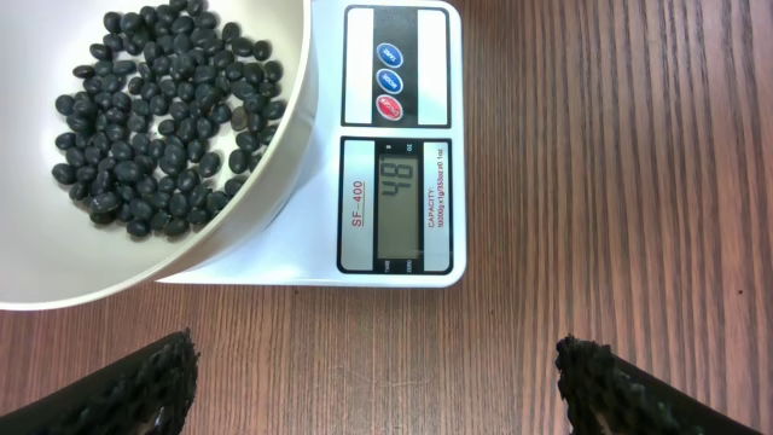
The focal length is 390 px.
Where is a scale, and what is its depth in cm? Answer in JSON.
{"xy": [366, 230], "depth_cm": 19.1}
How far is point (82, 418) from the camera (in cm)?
6.1
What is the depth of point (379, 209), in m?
0.19
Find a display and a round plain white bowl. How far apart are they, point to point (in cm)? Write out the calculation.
Display: pixel (399, 167), depth: about 19.6 cm
Round plain white bowl: pixel (70, 261), depth: about 15.9 cm
Gap across the image: about 14.3 cm
Depth gap = 19.6 - 15.9 = 3.7 cm
Straight-line distance = sqrt(gap across the image^2 + depth gap^2) = sqrt(14.3^2 + 3.7^2) = 14.8 cm
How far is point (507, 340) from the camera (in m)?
0.20
